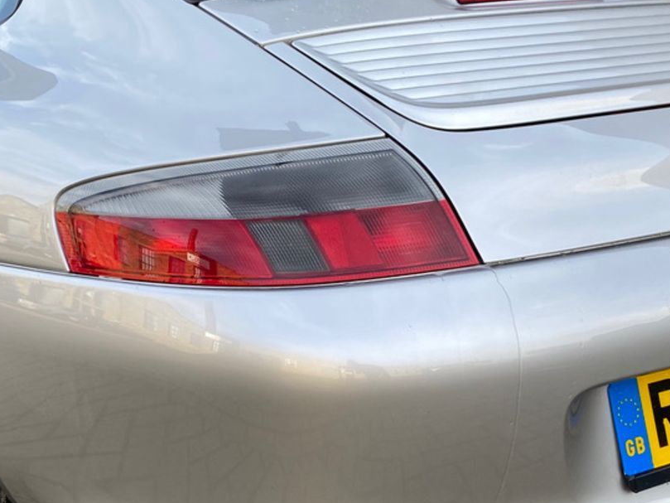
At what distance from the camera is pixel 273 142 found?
179 centimetres

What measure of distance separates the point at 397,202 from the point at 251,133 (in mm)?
246

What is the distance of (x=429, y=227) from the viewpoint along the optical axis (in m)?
1.73

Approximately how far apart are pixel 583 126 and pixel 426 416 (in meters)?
0.54

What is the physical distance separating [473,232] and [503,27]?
543mm

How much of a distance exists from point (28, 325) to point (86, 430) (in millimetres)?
182

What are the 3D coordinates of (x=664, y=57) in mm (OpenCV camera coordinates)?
(560, -328, 2155)

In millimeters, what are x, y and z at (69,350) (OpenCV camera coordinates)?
(-389, 145, 1815)

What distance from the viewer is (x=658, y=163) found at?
1.88 m

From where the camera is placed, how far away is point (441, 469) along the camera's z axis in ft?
5.55

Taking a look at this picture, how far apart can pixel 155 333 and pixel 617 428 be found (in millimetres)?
678

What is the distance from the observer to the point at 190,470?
1754mm

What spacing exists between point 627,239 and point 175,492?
2.45ft

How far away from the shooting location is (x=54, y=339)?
1.83 meters

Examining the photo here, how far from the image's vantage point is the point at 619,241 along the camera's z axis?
180 centimetres

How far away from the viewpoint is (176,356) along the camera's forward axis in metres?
1.70

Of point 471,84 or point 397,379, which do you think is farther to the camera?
point 471,84

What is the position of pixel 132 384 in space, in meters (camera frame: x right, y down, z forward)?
(-0.29, 0.19, 1.76)

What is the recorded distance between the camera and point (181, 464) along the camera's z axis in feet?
5.77
